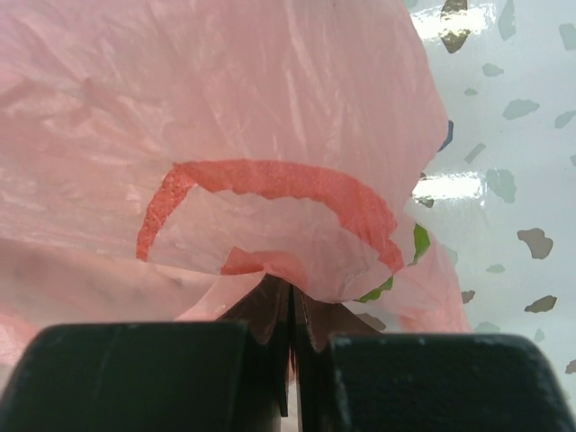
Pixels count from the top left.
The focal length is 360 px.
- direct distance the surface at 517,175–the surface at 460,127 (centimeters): 4
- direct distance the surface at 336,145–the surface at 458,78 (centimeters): 6
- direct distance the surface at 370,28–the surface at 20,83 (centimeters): 18
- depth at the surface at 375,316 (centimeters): 19
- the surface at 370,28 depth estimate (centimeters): 15
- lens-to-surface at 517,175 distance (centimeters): 16
